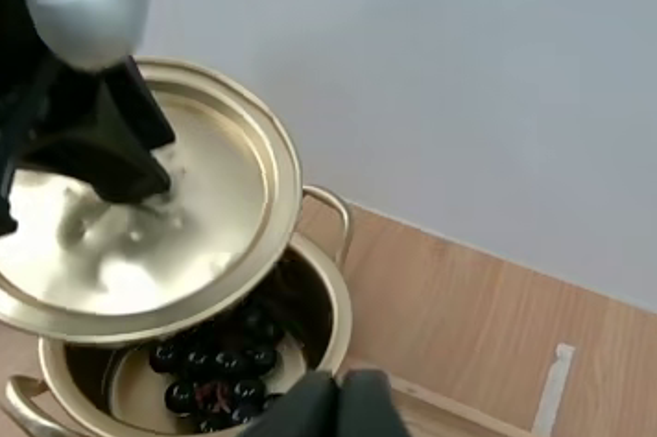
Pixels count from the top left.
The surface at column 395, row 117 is 9.7 cm above the table.
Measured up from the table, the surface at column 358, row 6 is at 17.2 cm.
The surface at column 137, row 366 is 2.5 cm above the table.
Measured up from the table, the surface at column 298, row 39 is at 13.5 cm.
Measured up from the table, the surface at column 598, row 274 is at 1.8 cm.
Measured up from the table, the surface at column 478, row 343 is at 0.0 cm.
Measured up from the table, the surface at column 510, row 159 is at 9.4 cm.
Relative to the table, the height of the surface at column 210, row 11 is 13.5 cm.
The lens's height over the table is 39.6 cm.
